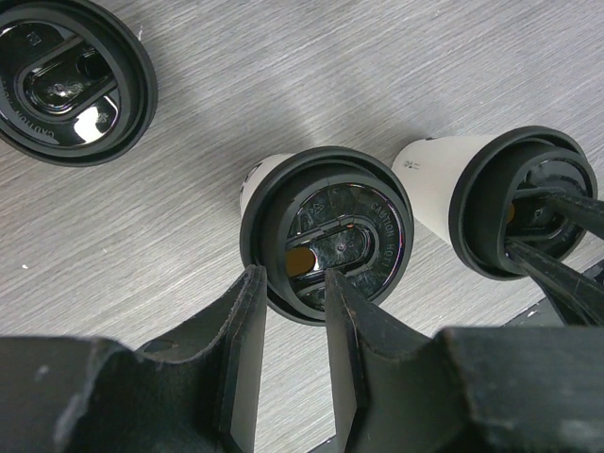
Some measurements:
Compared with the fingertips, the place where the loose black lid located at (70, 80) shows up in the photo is higher.
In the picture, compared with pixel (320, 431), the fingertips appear higher.
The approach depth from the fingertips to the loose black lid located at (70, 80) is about 9.6 centimeters.
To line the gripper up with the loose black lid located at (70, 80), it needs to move 11.4 centimeters left.
